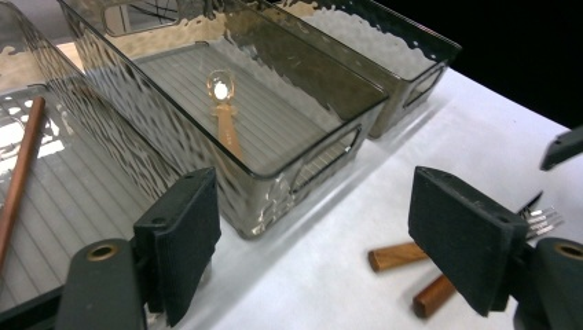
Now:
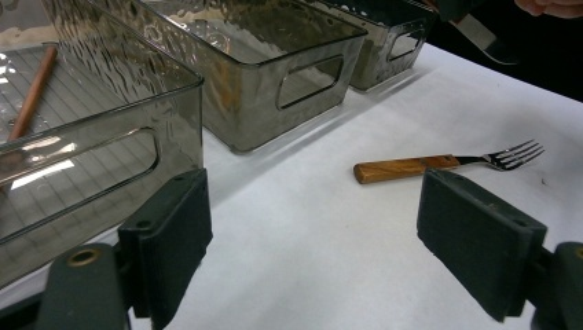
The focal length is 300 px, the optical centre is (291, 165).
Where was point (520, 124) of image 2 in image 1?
[537, 175]
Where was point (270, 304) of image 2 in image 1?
out of view
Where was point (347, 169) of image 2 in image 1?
[361, 252]
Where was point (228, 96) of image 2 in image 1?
[239, 193]
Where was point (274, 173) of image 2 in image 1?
[285, 264]
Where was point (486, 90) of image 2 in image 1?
[502, 128]
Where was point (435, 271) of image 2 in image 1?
out of view
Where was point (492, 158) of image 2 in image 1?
hidden
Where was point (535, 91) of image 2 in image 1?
[552, 127]
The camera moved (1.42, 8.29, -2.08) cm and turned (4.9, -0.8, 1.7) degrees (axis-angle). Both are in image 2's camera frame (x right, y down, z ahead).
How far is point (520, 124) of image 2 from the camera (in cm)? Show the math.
Match in image 1: (537, 175)
Lens distortion: small
Corrected for the turn = (537, 175) rotated by (-4.9, 0.8, -1.7) degrees = (546, 194)
Disparity in y = 194 - 124 = 70 px
Pixels from centre = 194 - 165 = 29 px
Depth = (focal length × move down - pixels from centre × move ahead) / disparity = (300 × 8.29 - 29 × (-2.08)) / 70 = (2487 - (-60.32)) / 70 = 2547.32 / 70 = 36.4 cm
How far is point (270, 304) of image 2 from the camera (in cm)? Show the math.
Match in image 1: out of view, so can't triangulate
Depth by eye ≈ 15.7 cm
